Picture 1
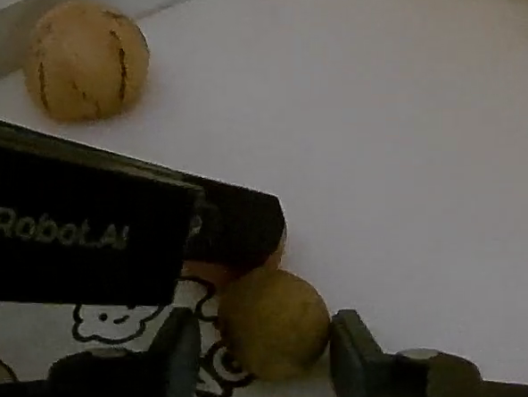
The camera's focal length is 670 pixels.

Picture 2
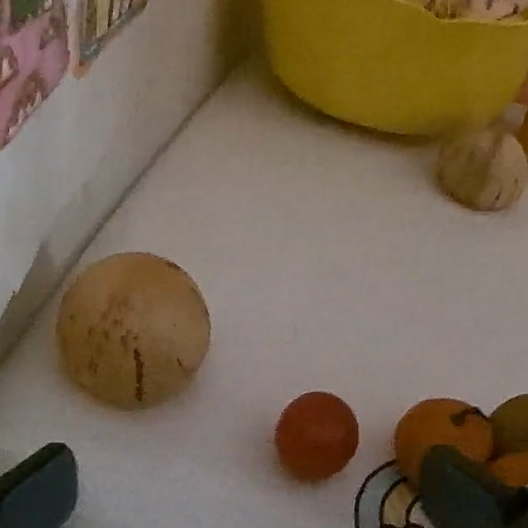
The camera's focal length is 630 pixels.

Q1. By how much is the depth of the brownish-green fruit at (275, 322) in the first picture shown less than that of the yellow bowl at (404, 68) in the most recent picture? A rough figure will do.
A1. 15 cm

